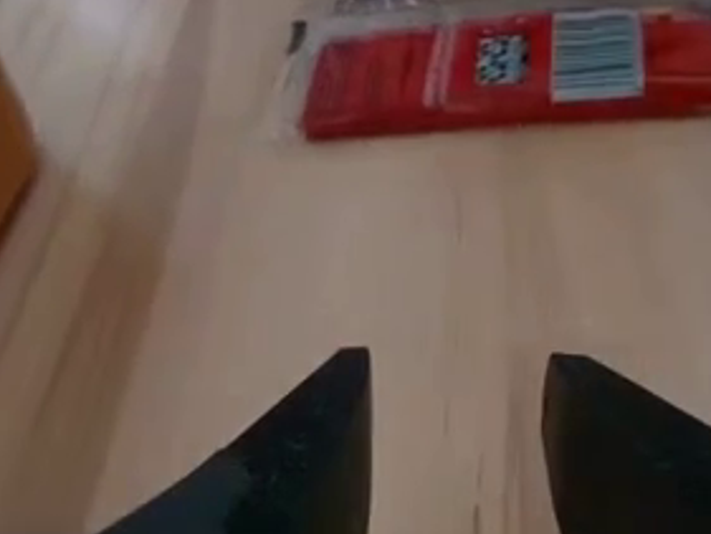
> Of the two, pixel (208,31) and pixel (456,527), which one is farther back?
Pixel (208,31)
> Seen from the camera, which is farther off, pixel (428,396) or pixel (532,56)?
Pixel (532,56)
> How much distance separates the camera from pixel (315,279)?
Approx. 0.246 m
> Say the depth of pixel (535,163).
Approx. 0.252 m
> Between pixel (603,345) and pixel (535,163), how far is it?
Approx. 0.070 m
> Estimate the true distance between pixel (315,279) and pixel (456,527).
Approx. 0.088 m
